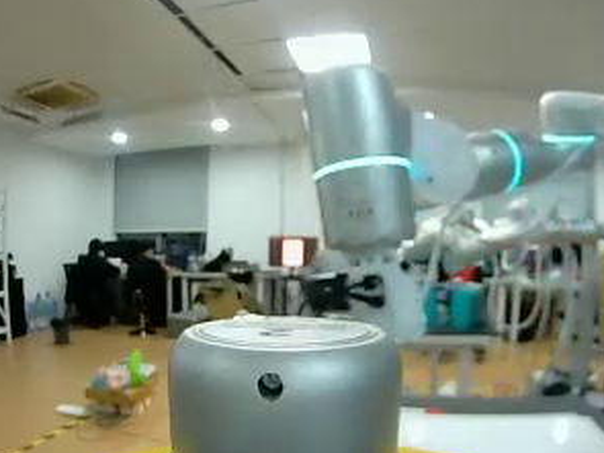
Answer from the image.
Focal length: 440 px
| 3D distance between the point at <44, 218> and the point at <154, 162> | 1.68 meters |
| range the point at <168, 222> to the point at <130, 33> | 3.17 meters |
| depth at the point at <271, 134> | 5.27 meters |
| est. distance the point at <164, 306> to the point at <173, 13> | 3.61 meters |
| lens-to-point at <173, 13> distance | 2.59 meters |
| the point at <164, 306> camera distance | 5.13 meters |
